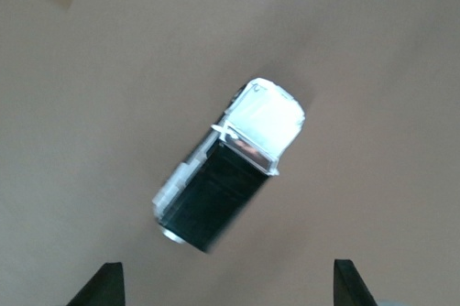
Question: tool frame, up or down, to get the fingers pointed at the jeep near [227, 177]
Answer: Up.

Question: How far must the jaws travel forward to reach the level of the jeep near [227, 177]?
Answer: About 3.1 inches.

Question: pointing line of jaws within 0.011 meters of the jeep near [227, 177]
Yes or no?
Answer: No

